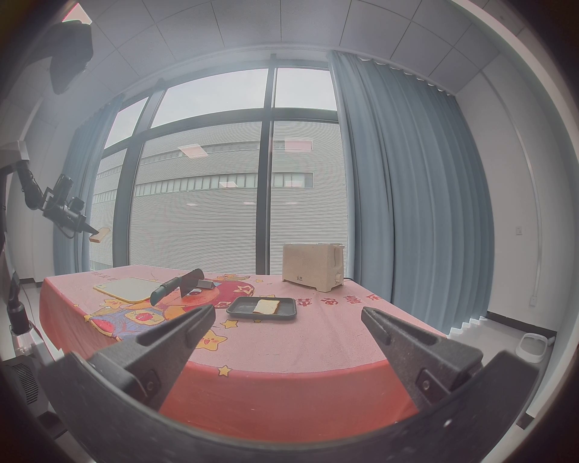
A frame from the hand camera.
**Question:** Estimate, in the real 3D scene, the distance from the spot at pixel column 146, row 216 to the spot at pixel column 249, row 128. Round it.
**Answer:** 121 centimeters.

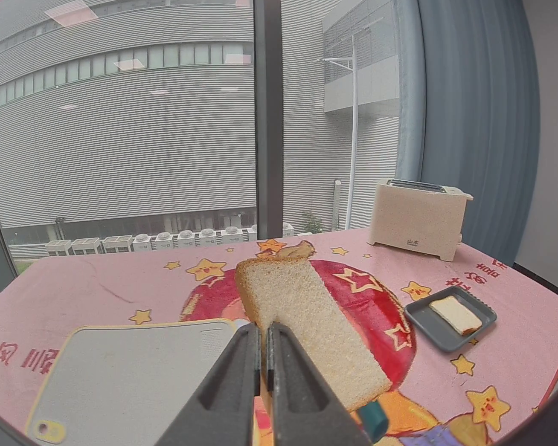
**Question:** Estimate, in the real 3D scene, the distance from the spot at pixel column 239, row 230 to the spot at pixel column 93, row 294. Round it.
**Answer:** 70 centimeters.

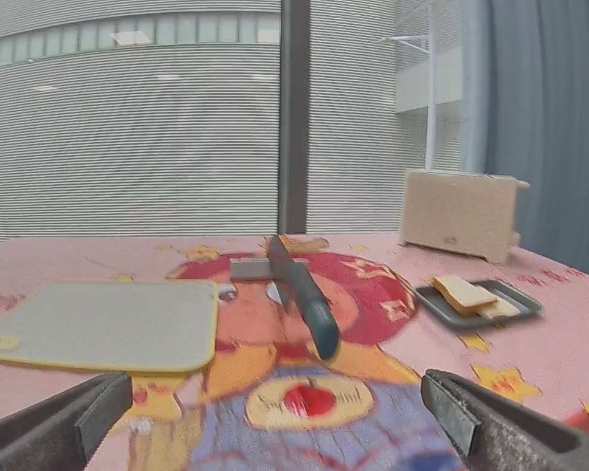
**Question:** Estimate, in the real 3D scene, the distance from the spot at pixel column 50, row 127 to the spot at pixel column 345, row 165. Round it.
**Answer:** 105 centimeters.

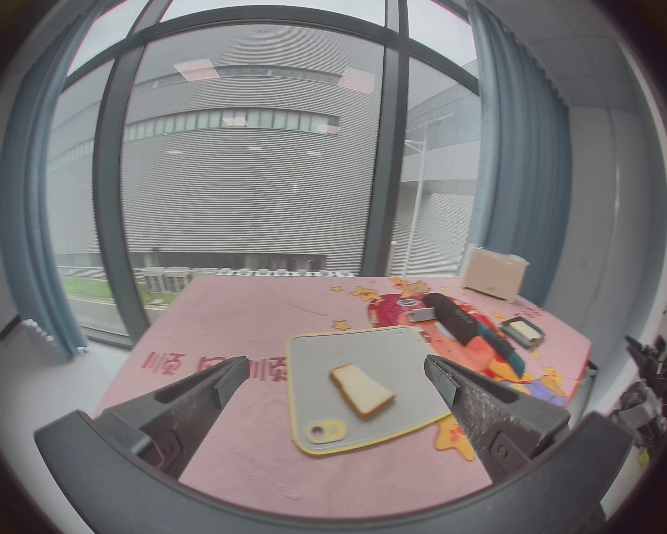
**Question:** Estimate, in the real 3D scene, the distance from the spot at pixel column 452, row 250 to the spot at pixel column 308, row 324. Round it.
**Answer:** 112 centimeters.

